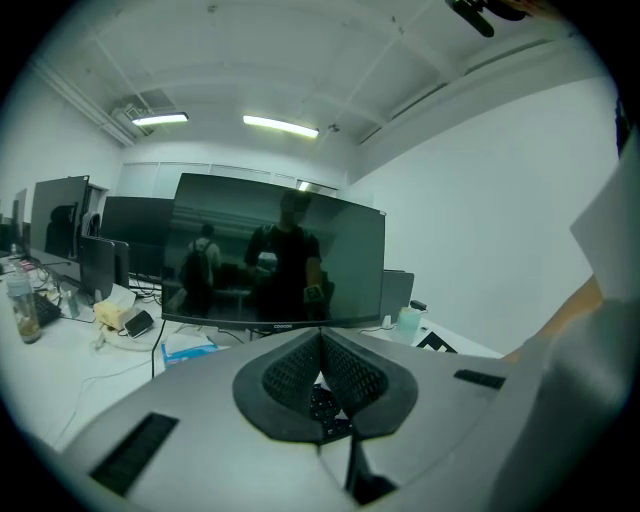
Question: For this image, determine the depth of point 205,215.
A: 3.0 inches
B: 12.1 inches
C: 1.5 inches
D: 6.0 inches
Answer: B

Question: depth from camera for point 233,247
A: 8.1 inches
B: 5.1 inches
C: 12.9 inches
Answer: C

Question: Calculate the distance from point 460,284 to point 233,247.
A: 36.2 inches
B: 71.0 inches
Answer: B

Question: Tell me which of point 350,252 and point 460,284 is more distant from the lens.
A: point 350,252
B: point 460,284
Answer: B

